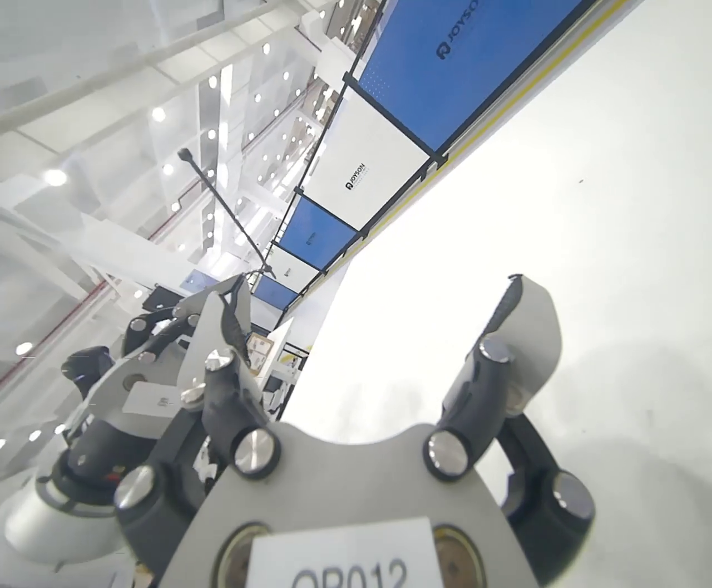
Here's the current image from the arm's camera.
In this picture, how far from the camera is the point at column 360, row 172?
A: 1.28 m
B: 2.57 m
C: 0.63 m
B
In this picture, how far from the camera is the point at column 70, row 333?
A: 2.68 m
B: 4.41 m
B
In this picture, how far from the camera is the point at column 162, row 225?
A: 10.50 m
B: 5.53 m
B
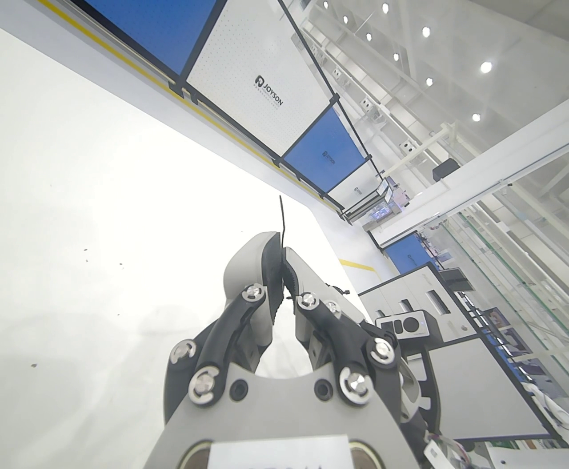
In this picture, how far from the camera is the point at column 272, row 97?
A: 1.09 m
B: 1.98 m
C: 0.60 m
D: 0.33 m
B
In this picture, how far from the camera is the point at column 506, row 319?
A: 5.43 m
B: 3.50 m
B
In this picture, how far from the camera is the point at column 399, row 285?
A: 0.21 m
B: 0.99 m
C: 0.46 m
B
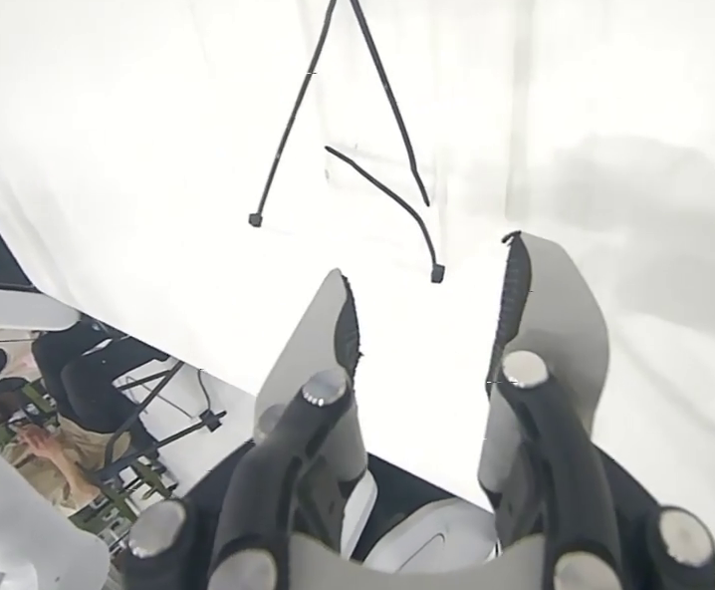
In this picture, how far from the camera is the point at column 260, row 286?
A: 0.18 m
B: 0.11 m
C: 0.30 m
C
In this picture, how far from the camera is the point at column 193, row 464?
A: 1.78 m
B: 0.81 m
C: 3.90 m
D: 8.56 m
C
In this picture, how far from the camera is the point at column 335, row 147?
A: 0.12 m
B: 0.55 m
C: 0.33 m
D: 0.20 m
D
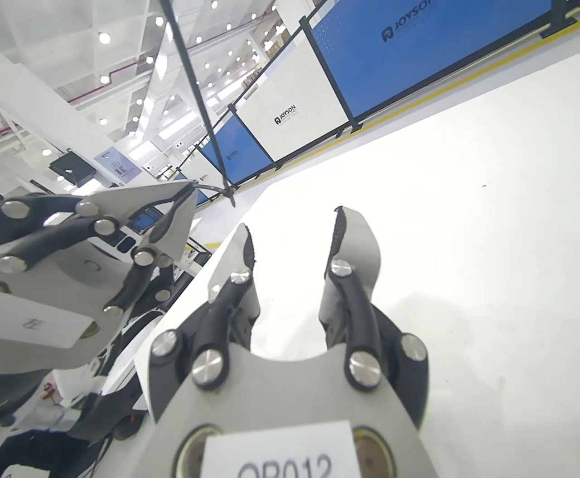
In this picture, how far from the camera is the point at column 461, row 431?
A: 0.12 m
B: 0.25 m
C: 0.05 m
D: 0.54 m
A
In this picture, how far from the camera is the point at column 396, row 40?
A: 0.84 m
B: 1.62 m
B
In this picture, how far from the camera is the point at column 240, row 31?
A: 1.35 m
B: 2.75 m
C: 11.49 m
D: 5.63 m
D
